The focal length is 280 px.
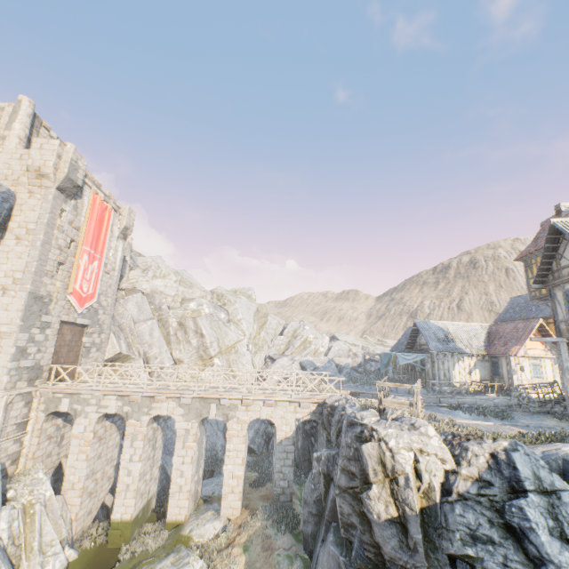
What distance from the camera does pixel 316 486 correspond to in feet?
45.7

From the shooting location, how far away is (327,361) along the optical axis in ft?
120

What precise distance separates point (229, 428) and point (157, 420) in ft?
17.7

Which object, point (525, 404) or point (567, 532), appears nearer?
point (567, 532)

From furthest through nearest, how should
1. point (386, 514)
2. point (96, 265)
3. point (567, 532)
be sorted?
point (96, 265)
point (386, 514)
point (567, 532)

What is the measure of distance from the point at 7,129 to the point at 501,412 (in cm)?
3585

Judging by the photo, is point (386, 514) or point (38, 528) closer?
point (386, 514)

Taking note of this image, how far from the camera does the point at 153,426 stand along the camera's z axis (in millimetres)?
18281

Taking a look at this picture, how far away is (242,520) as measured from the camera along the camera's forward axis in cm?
1595

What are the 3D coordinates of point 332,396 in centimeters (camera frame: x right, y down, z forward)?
(296, 699, 1769)

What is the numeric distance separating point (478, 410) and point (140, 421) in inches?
758

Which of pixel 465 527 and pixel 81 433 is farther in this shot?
pixel 81 433

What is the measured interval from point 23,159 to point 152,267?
752 inches

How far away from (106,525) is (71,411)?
23.9ft

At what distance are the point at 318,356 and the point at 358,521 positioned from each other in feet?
94.5

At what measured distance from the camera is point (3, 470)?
49.4 ft

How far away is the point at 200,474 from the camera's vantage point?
19.2m

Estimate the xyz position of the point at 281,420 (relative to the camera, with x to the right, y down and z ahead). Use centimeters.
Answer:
(-19, 840, 1762)

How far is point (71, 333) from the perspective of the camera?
2000 centimetres

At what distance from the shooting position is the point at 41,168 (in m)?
17.2

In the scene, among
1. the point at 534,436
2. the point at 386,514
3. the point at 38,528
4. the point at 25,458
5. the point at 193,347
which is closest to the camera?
the point at 386,514

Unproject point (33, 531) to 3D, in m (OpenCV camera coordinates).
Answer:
(-12.26, 12.05, 13.89)

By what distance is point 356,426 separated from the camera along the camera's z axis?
1155 centimetres
